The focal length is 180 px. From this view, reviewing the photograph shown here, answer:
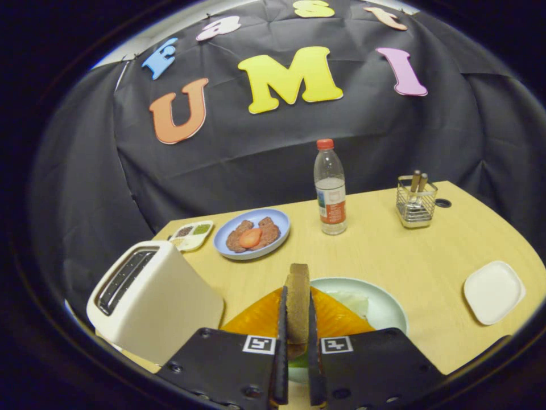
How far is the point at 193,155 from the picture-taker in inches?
28.27

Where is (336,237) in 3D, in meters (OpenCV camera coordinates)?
(0.142, 0.085, 0.391)

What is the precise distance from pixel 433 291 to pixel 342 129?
2.114ft

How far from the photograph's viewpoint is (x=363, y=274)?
0.271 meters

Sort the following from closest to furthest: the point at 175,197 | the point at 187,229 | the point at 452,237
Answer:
the point at 452,237, the point at 187,229, the point at 175,197

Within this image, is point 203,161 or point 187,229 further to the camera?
point 203,161

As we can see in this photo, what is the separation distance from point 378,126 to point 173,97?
3.004ft

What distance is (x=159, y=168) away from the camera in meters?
0.742

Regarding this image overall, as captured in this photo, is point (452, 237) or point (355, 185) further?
point (355, 185)

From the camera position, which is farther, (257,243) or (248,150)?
(248,150)

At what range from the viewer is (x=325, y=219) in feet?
1.291

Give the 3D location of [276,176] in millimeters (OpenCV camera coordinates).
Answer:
(13, -130, 720)

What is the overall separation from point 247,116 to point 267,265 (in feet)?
2.003

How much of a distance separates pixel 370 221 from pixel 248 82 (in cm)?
72.1

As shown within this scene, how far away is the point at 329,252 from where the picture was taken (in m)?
0.353

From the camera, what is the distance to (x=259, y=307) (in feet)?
0.344

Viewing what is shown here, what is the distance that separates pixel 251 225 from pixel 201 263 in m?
0.188

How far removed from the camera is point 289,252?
389mm

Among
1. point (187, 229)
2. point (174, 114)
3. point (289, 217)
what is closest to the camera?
point (289, 217)

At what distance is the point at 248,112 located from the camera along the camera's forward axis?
63.0 cm

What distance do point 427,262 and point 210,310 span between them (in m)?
0.389

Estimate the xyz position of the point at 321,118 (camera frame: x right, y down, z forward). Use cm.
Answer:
(16.8, -37.3, 59.3)

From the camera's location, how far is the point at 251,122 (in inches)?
25.40
